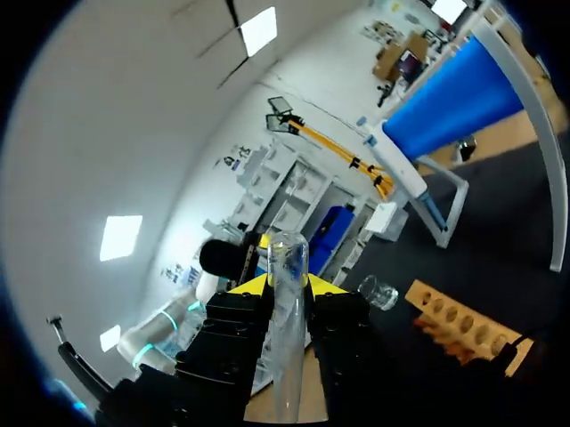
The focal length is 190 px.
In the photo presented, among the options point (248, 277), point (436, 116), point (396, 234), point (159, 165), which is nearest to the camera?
point (436, 116)

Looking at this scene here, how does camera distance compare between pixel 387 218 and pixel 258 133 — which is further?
pixel 258 133

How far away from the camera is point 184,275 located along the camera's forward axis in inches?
93.90

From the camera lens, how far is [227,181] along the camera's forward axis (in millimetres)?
2392

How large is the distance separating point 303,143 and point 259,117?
0.73 m

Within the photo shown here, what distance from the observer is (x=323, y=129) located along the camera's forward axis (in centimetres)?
236.4

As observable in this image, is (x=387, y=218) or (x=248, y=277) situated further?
(x=387, y=218)

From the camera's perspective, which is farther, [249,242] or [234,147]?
[234,147]

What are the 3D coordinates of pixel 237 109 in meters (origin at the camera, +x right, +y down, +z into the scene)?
(-0.747, -1.430, 2.404)

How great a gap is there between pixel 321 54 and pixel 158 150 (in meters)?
2.90

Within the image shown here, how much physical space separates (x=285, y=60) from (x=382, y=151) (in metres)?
3.20

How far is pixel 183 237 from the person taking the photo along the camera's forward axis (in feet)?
7.85

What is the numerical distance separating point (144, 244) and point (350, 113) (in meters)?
3.53

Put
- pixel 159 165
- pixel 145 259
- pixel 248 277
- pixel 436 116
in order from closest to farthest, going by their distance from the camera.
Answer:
pixel 436 116, pixel 248 277, pixel 159 165, pixel 145 259

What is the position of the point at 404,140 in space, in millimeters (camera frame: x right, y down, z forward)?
(164, -94, 216)

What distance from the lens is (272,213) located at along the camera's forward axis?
86.45 inches

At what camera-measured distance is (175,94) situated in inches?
52.39

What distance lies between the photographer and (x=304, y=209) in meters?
1.96

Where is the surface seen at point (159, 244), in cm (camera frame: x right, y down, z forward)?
(-201.2, 56.7, 239.9)

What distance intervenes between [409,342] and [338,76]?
3221 mm

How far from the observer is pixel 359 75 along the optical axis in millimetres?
2362

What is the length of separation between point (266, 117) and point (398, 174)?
6.269 feet

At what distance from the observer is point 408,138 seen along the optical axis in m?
0.20
